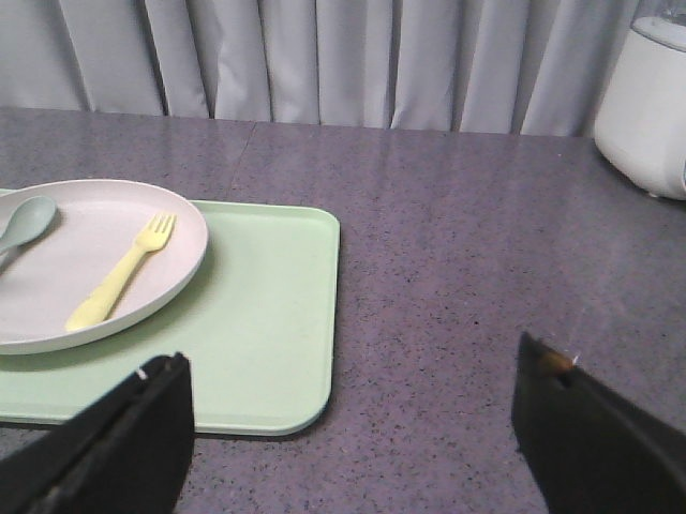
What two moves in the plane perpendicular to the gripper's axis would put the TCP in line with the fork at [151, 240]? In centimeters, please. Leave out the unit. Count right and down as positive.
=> -17.6, 9.4
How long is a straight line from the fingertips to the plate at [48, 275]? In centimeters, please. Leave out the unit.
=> 40.1
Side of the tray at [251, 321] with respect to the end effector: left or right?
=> left
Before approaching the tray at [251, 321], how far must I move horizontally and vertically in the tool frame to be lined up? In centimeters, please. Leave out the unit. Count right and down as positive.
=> -7.3, 12.7
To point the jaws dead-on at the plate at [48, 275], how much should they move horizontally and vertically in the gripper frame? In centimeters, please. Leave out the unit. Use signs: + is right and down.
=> -24.4, 10.6
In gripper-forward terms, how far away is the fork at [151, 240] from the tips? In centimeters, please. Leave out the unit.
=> 35.3
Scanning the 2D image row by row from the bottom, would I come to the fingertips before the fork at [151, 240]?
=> yes
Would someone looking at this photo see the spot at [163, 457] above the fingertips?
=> no
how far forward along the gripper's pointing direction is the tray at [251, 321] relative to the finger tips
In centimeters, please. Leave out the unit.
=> 26.0
